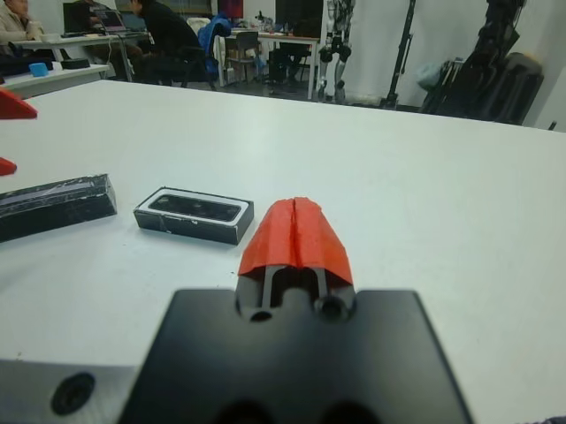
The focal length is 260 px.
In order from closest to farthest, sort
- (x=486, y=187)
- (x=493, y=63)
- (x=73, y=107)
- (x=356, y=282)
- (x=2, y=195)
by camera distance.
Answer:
(x=356, y=282) → (x=2, y=195) → (x=486, y=187) → (x=73, y=107) → (x=493, y=63)

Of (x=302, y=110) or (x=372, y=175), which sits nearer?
(x=372, y=175)

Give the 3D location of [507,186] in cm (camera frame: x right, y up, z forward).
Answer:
(29.3, 5.7, 35.6)

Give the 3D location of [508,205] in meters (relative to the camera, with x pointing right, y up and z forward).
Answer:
(0.266, 0.029, 0.320)

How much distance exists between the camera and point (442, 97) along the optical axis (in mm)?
2432

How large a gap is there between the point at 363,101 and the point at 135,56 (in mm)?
2668

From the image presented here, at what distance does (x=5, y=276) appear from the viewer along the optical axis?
205 millimetres

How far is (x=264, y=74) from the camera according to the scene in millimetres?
3735

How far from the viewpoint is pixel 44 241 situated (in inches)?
9.41

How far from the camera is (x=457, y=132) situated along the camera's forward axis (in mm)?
523

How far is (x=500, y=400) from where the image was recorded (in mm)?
151

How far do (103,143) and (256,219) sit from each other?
0.32m

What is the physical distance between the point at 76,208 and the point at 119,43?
3.39 meters

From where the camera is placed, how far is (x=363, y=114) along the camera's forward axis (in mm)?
602

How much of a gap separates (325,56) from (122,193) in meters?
3.16

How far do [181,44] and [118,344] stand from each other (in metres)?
2.70

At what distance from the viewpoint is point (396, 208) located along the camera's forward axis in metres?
0.30

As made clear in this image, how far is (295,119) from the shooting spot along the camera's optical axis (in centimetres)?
55.2

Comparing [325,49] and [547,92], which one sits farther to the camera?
[325,49]

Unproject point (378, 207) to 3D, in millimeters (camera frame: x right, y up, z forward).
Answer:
(101, 25, 306)

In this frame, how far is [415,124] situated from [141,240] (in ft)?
1.84

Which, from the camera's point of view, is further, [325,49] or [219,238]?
[325,49]

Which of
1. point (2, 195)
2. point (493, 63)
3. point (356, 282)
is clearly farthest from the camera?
point (493, 63)
